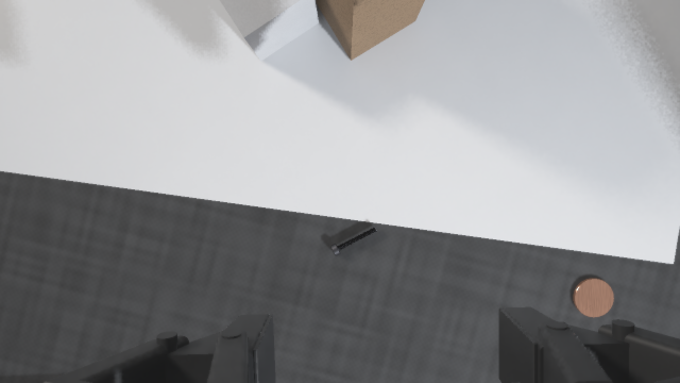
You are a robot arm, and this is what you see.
[INFO] the coin near (593, 297) lateral side relative to the gripper: Right.
[INFO] EE-frame delta to the bolt near (350, 242): Left by 0.4 inches; up by 0.5 inches; forward by 3.5 inches.
[INFO] L/R of the surface at (564, 271) w.r.t. gripper: Right.
[INFO] the surface at (318, 186) left/right of gripper: Left.
[INFO] the surface at (318, 186) up/down from approach axis (gripper frame): Up by 1.5 inches.
[INFO] Cam-frame gripper up/down to face the surface at (371, 234): Up.
[INFO] TCP to the coin near (593, 297) along tool axis: 3.5 inches.
[INFO] fingertip plane to the surface at (371, 234): 3.7 inches.
